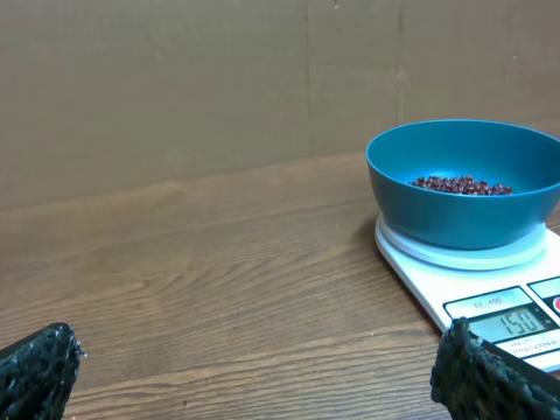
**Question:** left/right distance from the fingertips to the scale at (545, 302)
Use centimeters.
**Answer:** Right 21.4 cm

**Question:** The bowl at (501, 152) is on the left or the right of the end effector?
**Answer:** Right

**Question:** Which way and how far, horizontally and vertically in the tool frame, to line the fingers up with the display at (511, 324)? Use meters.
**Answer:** Right 0.181 m, down 0.122 m

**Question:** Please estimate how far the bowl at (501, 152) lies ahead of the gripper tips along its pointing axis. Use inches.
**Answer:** Approximately 11.7 in

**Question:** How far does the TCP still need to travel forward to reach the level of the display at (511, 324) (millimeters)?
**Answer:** Approximately 138 mm

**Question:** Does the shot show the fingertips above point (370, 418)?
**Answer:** Yes

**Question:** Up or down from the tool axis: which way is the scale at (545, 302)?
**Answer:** Down

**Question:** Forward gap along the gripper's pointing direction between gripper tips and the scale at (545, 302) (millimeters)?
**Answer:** Approximately 154 mm

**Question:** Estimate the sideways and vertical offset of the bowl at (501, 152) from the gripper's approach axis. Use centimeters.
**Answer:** Right 24.0 cm, down 4.1 cm

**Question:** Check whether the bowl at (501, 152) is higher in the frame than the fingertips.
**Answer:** Yes

